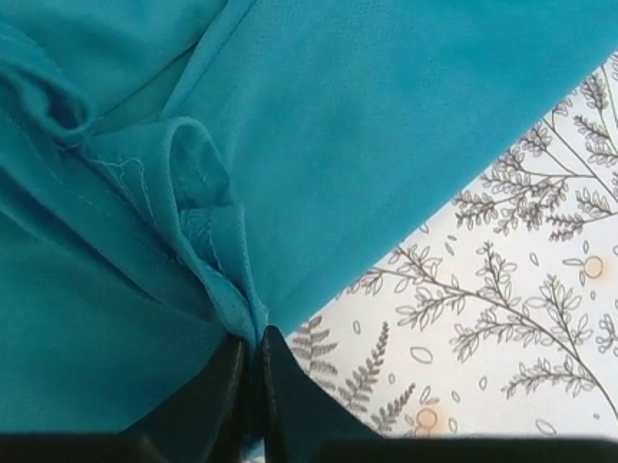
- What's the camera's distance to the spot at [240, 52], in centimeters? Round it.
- I'd say 18 cm.
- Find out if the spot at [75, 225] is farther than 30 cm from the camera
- no
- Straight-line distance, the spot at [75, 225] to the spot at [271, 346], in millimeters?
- 73 mm or so.
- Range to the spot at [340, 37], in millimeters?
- The depth is 193 mm.
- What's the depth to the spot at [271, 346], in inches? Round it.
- 5 in or so.
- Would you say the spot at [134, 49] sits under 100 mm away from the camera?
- no
